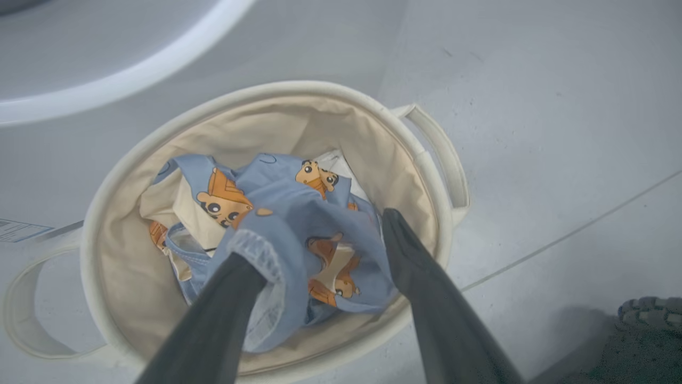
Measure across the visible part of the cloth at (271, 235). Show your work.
Physical size ≈ 21.8 cm
Edges: (174, 270), (368, 202)
Apparent size = sqrt((368 - 174)^2 + (270 - 202)^2) = 206 px
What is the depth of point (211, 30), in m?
0.206
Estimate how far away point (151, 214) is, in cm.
26.4
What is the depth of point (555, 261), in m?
0.418
